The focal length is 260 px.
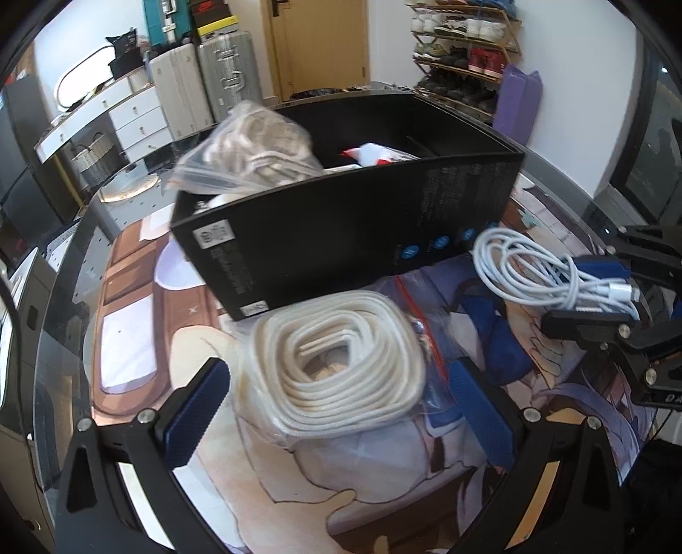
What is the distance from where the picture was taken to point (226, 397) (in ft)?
0.368

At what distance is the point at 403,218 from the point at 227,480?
5.79 inches

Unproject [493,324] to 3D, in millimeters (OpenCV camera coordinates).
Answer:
(87, 23, 128)

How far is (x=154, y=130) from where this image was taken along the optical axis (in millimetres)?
1147

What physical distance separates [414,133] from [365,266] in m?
0.143

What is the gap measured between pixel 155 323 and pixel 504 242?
21.6 centimetres

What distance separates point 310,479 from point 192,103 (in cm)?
185.3

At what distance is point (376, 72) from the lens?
184.2 centimetres

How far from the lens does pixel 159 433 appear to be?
5.6 centimetres

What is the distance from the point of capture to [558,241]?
0.544ft

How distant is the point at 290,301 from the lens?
133 millimetres

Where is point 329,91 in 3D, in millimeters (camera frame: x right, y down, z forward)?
(-52, -931, 1026)

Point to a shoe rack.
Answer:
[460, 55]

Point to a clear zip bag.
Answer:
(341, 362)

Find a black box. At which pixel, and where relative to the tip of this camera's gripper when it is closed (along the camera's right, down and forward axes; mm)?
(350, 230), offset (5, -57, -22)

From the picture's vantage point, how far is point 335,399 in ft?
0.306

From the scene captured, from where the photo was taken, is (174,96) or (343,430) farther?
(174,96)

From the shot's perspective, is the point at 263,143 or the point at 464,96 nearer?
the point at 263,143

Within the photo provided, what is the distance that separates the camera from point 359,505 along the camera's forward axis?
81mm

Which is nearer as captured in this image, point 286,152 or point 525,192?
point 286,152
